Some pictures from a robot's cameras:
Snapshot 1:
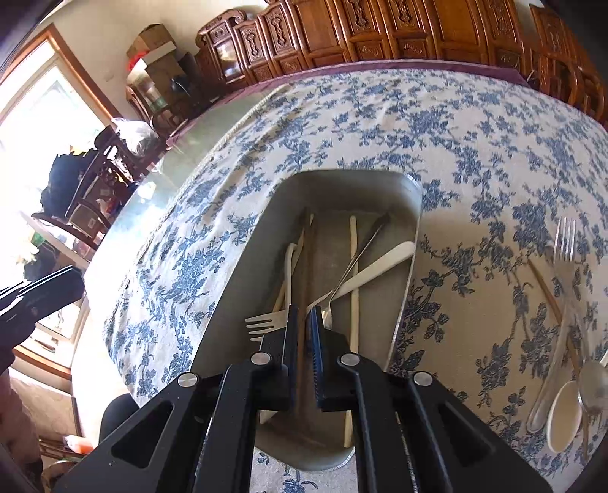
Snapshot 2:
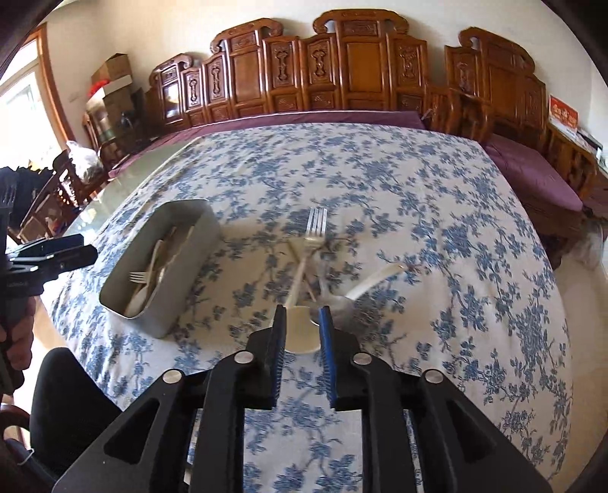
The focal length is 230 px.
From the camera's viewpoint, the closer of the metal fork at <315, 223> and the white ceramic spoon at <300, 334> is the white ceramic spoon.
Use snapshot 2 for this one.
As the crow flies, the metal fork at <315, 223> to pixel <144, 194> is 0.50 m.
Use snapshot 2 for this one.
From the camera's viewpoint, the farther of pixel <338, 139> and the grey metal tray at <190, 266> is pixel <338, 139>.
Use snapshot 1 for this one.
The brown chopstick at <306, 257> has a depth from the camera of 0.21 m.
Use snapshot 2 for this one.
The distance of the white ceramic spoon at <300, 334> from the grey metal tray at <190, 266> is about 0.17 m.
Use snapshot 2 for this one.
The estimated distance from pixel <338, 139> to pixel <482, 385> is 0.58 m.
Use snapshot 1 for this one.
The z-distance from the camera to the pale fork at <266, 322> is 0.18 m.
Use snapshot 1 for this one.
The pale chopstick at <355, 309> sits 0.17 m from the camera.
